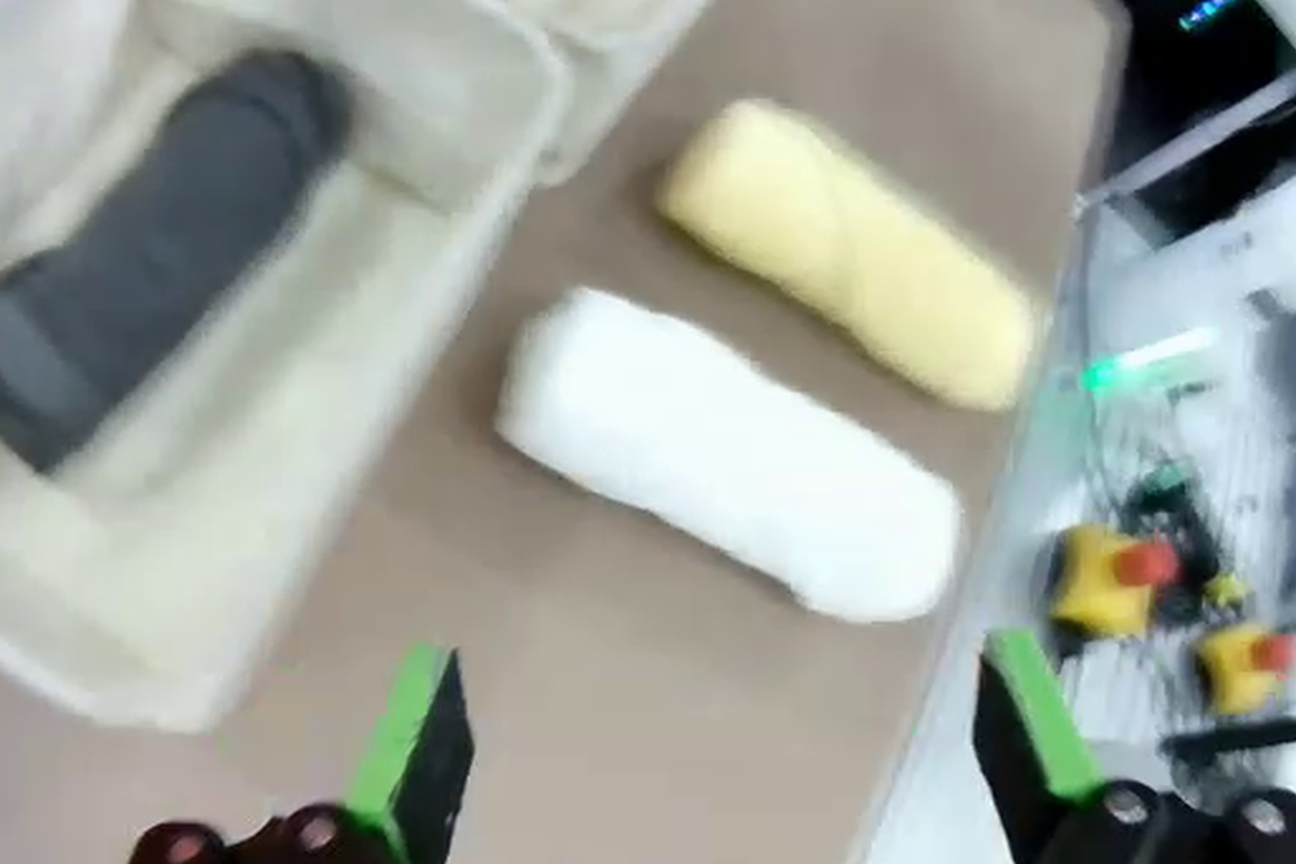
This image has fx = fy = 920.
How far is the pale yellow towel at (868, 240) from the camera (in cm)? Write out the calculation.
True size ≈ 8.2 cm
Opposite edges: (819, 317), (902, 190)
Size in pixels = √((902 − 819)² + (317 − 190)²) = 152 px
Distance from the camera = focal length × true size / size in pixels = 920 × 8.2 / 152 = 49.6 cm
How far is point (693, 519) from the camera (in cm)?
39.9
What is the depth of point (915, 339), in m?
0.483
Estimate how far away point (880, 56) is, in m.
0.609
